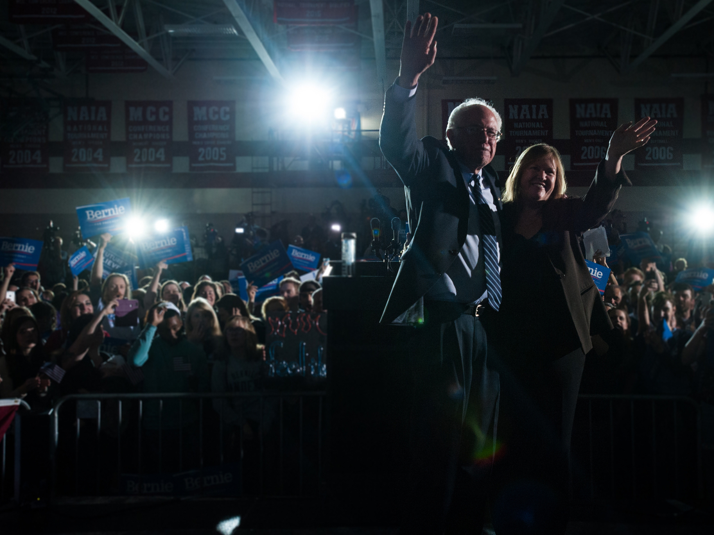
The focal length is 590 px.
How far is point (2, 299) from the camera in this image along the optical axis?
21.2 ft

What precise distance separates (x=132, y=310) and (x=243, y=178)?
10054 mm

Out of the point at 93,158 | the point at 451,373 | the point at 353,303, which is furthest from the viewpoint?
the point at 93,158

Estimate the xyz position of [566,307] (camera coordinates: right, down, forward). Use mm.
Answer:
(778, 149, 2167)

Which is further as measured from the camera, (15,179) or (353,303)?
(15,179)

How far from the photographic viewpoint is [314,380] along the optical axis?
4359 mm

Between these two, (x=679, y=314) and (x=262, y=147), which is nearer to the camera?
(x=679, y=314)

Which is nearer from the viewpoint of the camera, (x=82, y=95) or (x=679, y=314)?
(x=679, y=314)

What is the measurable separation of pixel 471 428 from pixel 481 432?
38mm

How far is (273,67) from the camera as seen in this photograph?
46.1ft

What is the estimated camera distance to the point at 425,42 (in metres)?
2.02

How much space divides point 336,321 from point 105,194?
14.6m

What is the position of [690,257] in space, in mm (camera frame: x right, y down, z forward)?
(3634, -108, 6302)

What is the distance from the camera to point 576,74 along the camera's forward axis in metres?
14.8

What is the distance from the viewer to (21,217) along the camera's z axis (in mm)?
17317

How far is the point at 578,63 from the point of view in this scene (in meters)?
14.9

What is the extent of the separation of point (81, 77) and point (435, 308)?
17.7m

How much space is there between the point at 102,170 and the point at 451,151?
14.6m

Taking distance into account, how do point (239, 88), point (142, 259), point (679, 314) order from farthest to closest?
point (239, 88)
point (142, 259)
point (679, 314)

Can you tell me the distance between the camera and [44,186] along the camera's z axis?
15890 millimetres

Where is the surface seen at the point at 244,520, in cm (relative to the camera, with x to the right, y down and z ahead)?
(-64, 145, 342)

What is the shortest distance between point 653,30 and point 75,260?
12.0m

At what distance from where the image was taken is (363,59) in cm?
1482
